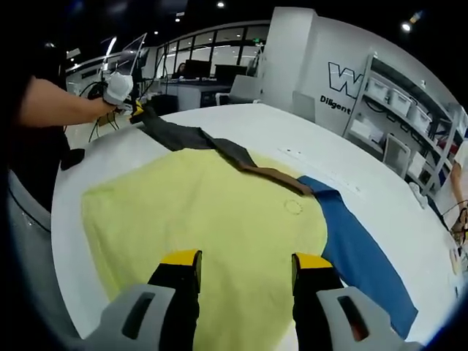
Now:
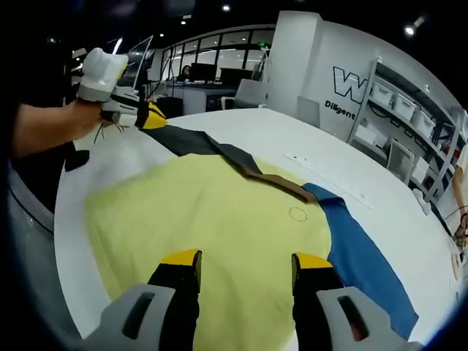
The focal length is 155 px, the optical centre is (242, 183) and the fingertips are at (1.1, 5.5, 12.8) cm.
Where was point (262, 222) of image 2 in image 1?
[257, 215]
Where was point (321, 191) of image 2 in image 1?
[316, 184]
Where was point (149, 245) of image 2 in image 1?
[145, 240]
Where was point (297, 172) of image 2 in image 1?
[292, 165]
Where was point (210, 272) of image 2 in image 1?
[207, 267]
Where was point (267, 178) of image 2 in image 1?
[262, 171]
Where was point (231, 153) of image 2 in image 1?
[226, 148]
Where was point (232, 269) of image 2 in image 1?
[228, 263]
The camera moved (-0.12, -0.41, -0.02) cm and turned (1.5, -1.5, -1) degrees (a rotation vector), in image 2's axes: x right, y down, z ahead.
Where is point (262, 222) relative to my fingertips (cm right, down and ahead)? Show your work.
Match in image 1: (257, 215)
Lens distortion: small
Without the rotation = (257, 215) rotated by (-1.5, 1.5, 1) degrees = (261, 220)
Disparity in y = 220 - 222 = -2 px, too small to triangulate
Estimated depth ≈ 21.7 cm
Right of the camera ≈ 2.8 cm
Down from the camera ≈ 5.7 cm
From the fingertips = (right, down, depth) - fingertips = (2.8, 5.7, 21.7) - (1.1, 5.5, 12.8) = (1.7, 0.2, 8.9) cm
Would the fingertips close on that exact spot? no
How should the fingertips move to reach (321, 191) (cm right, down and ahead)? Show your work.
Match in image 1: (316, 184)
Lens distortion: small
Without the rotation = (316, 184) rotated by (-1.5, 1.5, 1) degrees = (321, 189)
Disparity in y = 189 - 191 = -2 px, too small to triangulate
Estimated depth ≈ 27.4 cm
Right of the camera ≈ 15.2 cm
Down from the camera ≈ 1.6 cm
From the fingertips = (right, down, depth) - fingertips = (15.2, 1.6, 27.4) - (1.1, 5.5, 12.8) = (14.1, -3.9, 14.6) cm
Would the fingertips close on that exact spot? no
